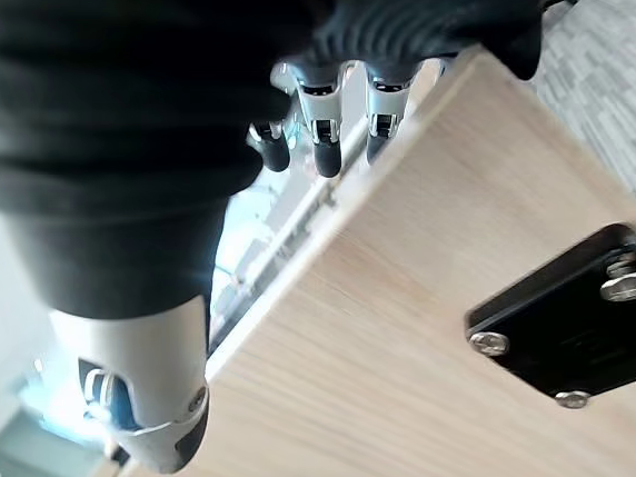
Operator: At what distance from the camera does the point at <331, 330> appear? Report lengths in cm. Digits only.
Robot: 13.8
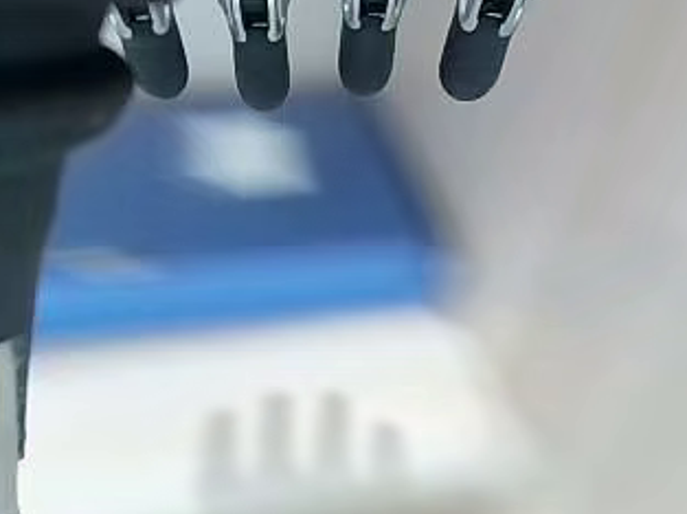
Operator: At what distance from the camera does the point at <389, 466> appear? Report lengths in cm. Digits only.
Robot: 25.7
